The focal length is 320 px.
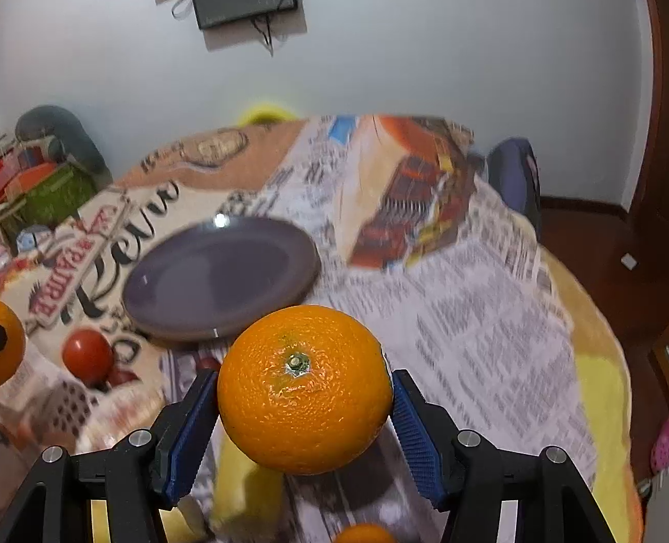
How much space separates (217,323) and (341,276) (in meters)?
0.114

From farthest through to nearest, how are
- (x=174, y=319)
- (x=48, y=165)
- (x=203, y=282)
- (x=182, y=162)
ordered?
1. (x=48, y=165)
2. (x=182, y=162)
3. (x=203, y=282)
4. (x=174, y=319)

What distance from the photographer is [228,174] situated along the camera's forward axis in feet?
1.586

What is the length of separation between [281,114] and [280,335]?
1320 millimetres

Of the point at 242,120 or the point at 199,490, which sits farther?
the point at 242,120

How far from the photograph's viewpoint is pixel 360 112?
1.222 m

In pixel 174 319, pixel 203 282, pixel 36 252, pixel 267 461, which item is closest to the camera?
pixel 267 461

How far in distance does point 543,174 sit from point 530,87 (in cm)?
47.2

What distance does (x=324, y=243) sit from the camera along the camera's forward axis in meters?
0.322

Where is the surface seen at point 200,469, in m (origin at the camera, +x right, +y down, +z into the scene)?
(-0.079, 0.120, 0.154)

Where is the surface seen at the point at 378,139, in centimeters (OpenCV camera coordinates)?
(7.5, -21.6, 48.7)

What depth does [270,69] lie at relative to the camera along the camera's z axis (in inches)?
42.88

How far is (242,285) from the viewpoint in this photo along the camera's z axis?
28.5cm

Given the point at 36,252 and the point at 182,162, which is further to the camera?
the point at 182,162

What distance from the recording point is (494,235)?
30.8 cm

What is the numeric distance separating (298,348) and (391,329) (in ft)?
0.489

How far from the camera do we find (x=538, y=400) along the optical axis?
0.574ft

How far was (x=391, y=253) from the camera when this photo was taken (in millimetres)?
302

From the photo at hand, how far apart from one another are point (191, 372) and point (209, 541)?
12.6cm

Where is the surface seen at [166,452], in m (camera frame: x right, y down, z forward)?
(-0.041, 0.044, 0.061)

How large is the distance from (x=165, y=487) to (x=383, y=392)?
0.228 ft

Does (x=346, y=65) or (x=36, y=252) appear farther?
(x=346, y=65)

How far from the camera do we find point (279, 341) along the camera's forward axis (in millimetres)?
99
